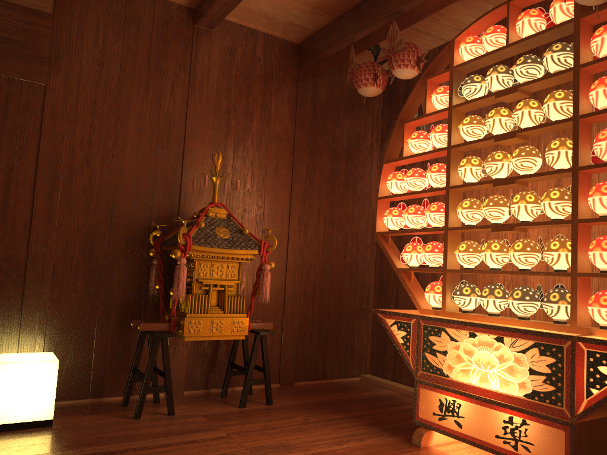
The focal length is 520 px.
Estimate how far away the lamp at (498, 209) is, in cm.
258.7
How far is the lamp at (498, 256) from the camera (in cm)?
255.5
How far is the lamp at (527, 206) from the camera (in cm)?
243.6
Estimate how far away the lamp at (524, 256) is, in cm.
242.5
